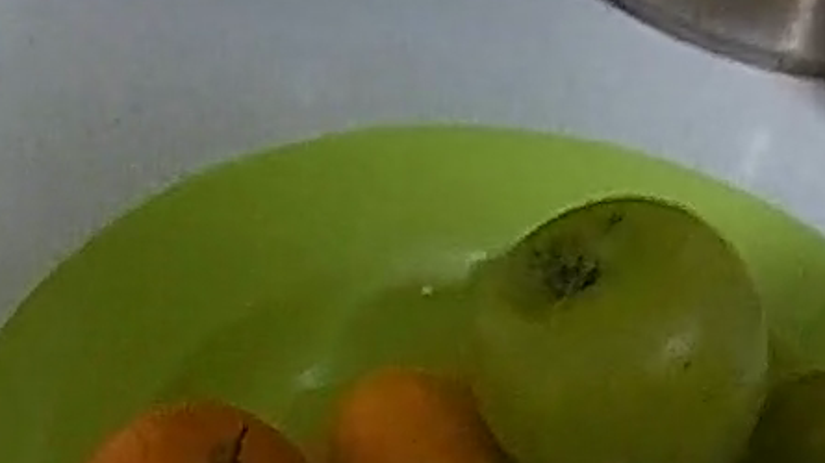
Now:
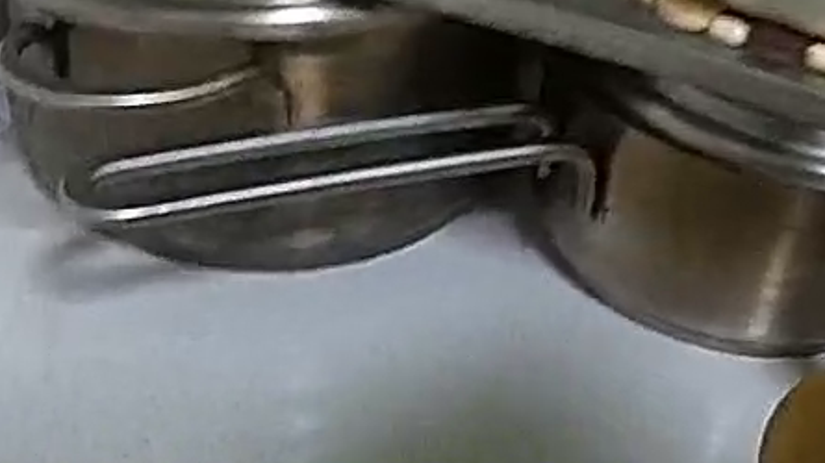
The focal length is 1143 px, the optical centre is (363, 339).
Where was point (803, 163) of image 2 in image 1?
out of view
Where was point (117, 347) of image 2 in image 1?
[109, 27]
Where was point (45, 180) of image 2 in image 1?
out of view
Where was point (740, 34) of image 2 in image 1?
out of view
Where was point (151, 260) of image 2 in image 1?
out of view
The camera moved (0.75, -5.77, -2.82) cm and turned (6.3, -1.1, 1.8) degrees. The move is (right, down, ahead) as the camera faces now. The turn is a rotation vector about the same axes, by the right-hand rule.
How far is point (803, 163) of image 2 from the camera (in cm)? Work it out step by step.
Match in image 1: out of view, so can't triangulate
Depth ~ 31.5 cm
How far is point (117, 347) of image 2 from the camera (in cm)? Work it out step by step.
Match in image 1: (109, 27)
Lens distortion: too large to triangulate
Depth ~ 36.7 cm
